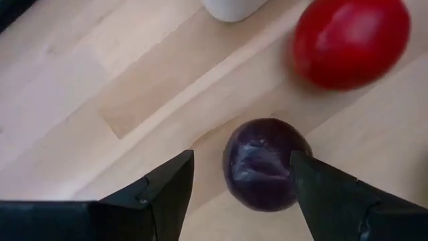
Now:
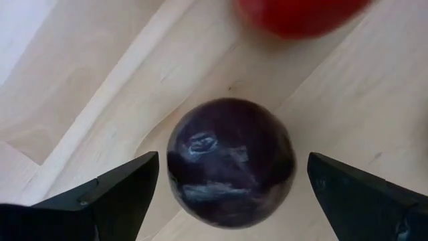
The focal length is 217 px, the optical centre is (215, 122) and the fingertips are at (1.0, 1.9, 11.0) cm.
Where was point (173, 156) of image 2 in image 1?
[234, 147]
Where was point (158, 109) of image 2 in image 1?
[217, 117]
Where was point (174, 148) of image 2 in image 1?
[236, 142]
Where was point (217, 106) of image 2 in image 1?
[267, 121]
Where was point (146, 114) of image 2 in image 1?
[208, 118]
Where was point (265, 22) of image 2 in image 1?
[308, 73]
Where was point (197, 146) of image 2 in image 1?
[255, 143]
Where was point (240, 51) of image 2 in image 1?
[282, 91]
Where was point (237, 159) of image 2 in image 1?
[276, 157]
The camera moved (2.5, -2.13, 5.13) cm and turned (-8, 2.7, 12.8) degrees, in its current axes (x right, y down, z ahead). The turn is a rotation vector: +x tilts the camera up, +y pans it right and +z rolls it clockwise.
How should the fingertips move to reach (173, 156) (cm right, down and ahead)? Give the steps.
In image 1: (234, 147)
Lens distortion: small
With the camera's turn undone = (234, 147) rotated by (8, -2.7, -12.8) degrees = (225, 113)
Disparity in x = 225 − 173 = 52 px
Pixels from centre = 225 − 215 = 10 px
Depth = (focal length × move right − pixels from centre × move ahead) ÷ disparity = (217 × 2.5 − 10 × 5.13) ÷ 52 = (542.5 − 51.3) ÷ 52 = 491.2 ÷ 52 = 9.4 cm
Right of the camera = (x − centre x) × depth ÷ focal length = (173 − 215) × 9.4 ÷ 217 = -1.8 cm
Down from the camera = (y − centre y) × depth ÷ focal length = (156 − 122) × 9.4 ÷ 217 = 1.5 cm
From the fingertips = (right, down, depth) − fingertips = (-1.8, 1.5, 9.4) − (1.0, 1.9, 11.0) = (-2.8, -0.4, -1.6) cm
Between the fingers? maybe
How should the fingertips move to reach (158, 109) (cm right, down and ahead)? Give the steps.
In image 1: (217, 117)
Lens distortion: small
With the camera's turn undone = (217, 117) rotated by (8, -2.7, -12.8) degrees = (202, 87)
Disparity in x = 202 − 158 = 44 px
Pixels from centre = 202 − 215 = -13 px
Depth = (focal length × move right − pixels from centre × move ahead) ÷ disparity = (217 × 2.5 − (-13) × 5.13) ÷ 44 = (542.5 − (-66.69)) ÷ 44 = 609.19 ÷ 44 = 13.8 cm
Right of the camera = (x − centre x) × depth ÷ focal length = (158 − 215) × 13.8 ÷ 217 = -3.6 cm
Down from the camera = (y − centre y) × depth ÷ focal length = (109 − 122) × 13.8 ÷ 217 = -0.8 cm
From the fingertips = (right, down, depth) − fingertips = (-3.6, -0.8, 13.8) − (1.0, 1.9, 11.0) = (-4.6, -2.7, 2.8) cm
Between the fingers? no
